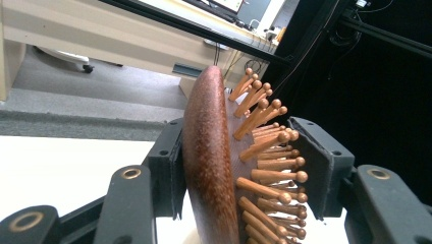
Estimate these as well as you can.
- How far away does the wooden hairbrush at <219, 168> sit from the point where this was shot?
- 6.9 centimetres
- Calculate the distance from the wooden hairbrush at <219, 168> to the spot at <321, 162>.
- 4.1 centimetres
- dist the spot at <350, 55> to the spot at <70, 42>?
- 147.9 centimetres
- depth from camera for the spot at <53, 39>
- 103.5 centimetres
